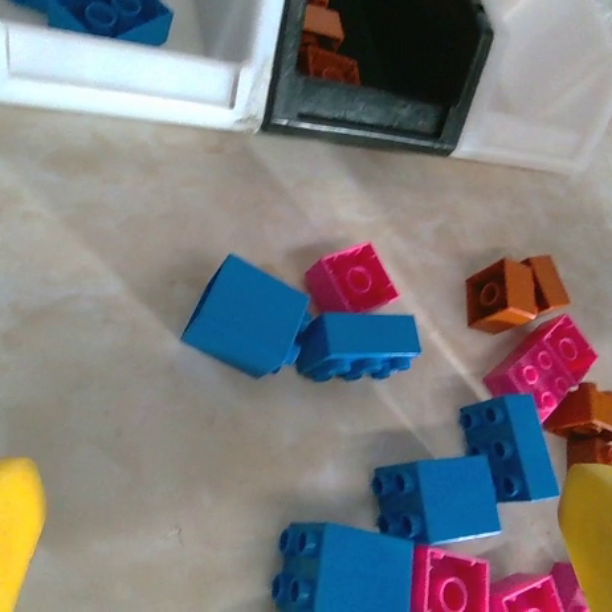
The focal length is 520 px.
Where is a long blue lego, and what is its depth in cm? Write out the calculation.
Position in the image: (248, 319)
Edge pixels: (203, 295), (296, 342)
Apparent span = sqrt((296 - 203)**2 + (342 - 295)**2) = 104 px
Physical span ~ 4.1 cm
Distance from the camera = focal length * physical span / apparent span = 520 * 4.1 / 104 = 20.5 cm
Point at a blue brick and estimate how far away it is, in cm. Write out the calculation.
Position in the image: (433, 500)
Edge pixels: (380, 510), (494, 491)
Apparent span = sqrt((494 - 380)**2 + (510 - 491)**2) = 116 px
Physical span ~ 4.9 cm
Distance from the camera = focal length * physical span / apparent span = 520 * 4.9 / 116 = 22.0 cm
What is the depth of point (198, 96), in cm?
22.8
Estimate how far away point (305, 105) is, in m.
0.251
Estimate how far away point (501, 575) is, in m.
0.245
